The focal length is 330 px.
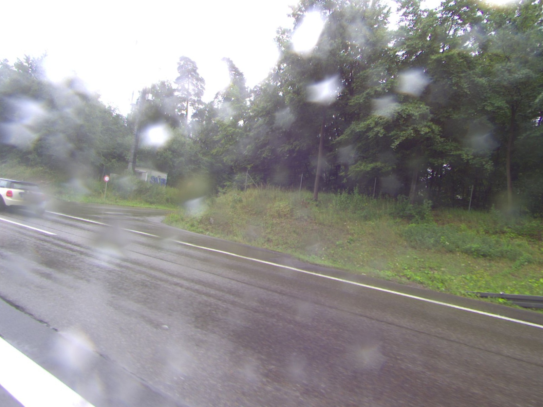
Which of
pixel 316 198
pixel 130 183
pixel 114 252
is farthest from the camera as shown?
pixel 130 183

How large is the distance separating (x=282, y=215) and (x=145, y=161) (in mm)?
39008

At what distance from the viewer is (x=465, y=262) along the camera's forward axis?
38.3 feet

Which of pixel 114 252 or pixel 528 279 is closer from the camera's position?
pixel 114 252

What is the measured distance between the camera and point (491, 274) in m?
10.8

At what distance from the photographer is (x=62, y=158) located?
121 ft

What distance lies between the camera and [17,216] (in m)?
13.7

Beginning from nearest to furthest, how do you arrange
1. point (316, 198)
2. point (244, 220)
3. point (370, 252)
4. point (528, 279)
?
point (528, 279), point (370, 252), point (244, 220), point (316, 198)

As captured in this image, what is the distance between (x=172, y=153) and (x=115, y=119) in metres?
15.0

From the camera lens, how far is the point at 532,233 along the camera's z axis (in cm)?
1330

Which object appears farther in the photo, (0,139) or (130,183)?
(0,139)

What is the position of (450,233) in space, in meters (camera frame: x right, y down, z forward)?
(7.36, 1.20, 13.48)

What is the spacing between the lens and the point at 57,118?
35295mm

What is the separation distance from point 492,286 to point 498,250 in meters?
3.21

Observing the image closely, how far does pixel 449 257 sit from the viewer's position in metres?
12.0

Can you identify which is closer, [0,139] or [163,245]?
[163,245]

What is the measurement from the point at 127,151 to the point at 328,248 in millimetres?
44530

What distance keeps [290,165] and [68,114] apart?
29.4m

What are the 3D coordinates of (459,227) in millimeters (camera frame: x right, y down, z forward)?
(8369, 1004, 14591)

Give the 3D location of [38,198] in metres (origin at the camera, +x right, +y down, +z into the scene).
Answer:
(-9.83, -0.21, 14.52)

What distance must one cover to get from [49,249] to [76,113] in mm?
36775

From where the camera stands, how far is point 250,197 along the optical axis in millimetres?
21937

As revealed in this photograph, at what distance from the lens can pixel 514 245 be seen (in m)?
12.1
